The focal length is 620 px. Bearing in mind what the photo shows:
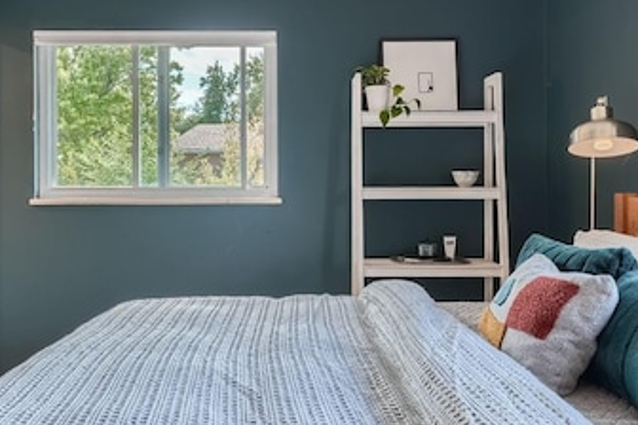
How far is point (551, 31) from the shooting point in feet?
11.0

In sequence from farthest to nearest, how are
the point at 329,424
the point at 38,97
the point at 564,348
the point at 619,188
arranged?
the point at 38,97, the point at 619,188, the point at 564,348, the point at 329,424

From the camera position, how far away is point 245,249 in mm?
3356

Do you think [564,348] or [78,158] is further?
[78,158]

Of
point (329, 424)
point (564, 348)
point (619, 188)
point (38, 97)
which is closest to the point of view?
point (329, 424)

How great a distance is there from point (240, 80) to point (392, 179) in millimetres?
994

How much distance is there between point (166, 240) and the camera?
10.9 ft

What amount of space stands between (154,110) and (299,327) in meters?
1.96

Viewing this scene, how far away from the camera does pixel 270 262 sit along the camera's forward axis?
3.37 m

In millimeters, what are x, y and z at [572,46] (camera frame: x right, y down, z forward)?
(1246, -824, 3127)

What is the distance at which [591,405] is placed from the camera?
138 centimetres

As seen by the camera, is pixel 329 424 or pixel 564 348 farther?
pixel 564 348

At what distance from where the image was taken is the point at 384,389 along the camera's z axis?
132 centimetres

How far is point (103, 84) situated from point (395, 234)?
1.80m

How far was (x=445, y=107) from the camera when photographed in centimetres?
336

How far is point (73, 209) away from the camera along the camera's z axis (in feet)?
10.8

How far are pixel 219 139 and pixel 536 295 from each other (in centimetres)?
224

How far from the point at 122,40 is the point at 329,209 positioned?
1443mm

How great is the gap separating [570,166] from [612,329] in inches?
74.8

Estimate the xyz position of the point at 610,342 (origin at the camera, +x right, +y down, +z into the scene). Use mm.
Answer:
(635, 283, 1415)

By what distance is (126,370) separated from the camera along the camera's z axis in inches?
54.4

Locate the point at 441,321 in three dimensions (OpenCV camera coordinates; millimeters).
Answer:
(315, 283, 1653)

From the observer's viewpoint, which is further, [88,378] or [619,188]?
[619,188]
